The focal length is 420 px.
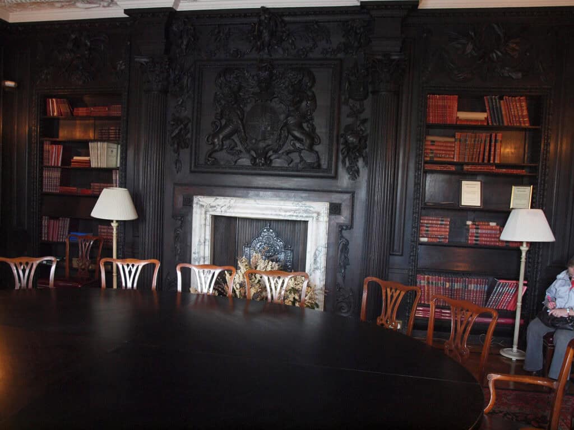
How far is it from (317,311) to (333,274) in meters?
1.70

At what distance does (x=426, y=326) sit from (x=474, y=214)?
1.21 metres

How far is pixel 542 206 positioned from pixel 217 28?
3546 mm

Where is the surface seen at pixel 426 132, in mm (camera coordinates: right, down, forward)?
(1401, -823, 4164)

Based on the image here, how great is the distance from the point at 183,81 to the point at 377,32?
198 cm

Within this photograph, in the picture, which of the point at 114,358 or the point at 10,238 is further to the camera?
the point at 10,238

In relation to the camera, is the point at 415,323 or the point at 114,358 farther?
the point at 415,323

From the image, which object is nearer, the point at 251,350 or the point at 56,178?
the point at 251,350

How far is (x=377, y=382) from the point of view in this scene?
1.50 metres

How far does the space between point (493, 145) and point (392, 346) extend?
283 cm

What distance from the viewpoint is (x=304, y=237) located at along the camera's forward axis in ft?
14.1

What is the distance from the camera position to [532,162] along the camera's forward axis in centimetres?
399

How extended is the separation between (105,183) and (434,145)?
3.57m

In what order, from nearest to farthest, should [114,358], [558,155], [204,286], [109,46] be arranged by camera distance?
[114,358] < [204,286] < [558,155] < [109,46]

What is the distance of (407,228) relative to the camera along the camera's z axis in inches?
157

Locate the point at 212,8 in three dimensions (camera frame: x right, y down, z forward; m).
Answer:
(-0.73, -2.04, 4.11)

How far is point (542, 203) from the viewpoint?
3.79 meters

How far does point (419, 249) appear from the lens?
165 inches

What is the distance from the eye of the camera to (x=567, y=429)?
2500 mm

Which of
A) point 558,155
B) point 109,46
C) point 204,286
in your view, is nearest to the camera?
point 204,286

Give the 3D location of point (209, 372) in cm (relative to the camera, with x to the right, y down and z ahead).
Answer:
(-28, 57, 150)

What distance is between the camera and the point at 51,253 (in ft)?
16.2

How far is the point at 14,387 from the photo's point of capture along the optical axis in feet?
4.41
